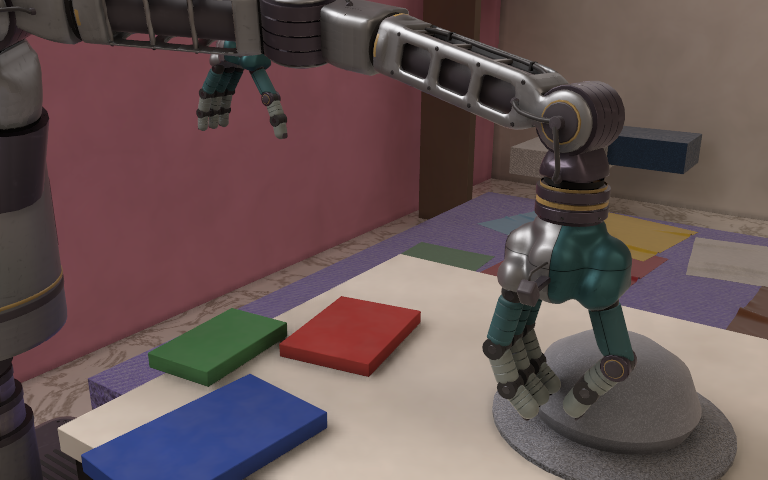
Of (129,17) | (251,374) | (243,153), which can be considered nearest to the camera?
(129,17)

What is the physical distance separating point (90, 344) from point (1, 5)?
1.976m

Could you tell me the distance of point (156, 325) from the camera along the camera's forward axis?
9.895 feet

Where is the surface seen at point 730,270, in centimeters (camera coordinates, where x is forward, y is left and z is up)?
(289.7, -138.4, -12.2)

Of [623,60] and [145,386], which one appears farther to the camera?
[623,60]

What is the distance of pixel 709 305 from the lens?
2601mm

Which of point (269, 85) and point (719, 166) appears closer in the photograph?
point (269, 85)

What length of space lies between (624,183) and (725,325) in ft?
8.540

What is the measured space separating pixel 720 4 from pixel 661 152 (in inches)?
38.49

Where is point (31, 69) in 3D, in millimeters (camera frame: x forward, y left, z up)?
(1158, 563, 272)

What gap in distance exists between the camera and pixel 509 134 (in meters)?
5.296

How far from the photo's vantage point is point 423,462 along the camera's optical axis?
0.965 m

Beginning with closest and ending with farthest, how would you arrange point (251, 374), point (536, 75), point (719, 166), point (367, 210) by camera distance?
1. point (536, 75)
2. point (251, 374)
3. point (367, 210)
4. point (719, 166)

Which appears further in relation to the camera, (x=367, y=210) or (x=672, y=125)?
(x=672, y=125)

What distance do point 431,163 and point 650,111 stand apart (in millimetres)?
1532

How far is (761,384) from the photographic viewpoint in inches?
45.84

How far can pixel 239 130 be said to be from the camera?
3.214m

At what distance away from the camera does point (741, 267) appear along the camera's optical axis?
2929 mm

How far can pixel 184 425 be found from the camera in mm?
996

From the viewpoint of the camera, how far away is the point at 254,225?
340.9 cm

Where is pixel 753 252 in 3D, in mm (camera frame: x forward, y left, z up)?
(3142, -1601, -54)

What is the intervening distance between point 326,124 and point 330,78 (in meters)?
0.231

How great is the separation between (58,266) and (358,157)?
2734 millimetres
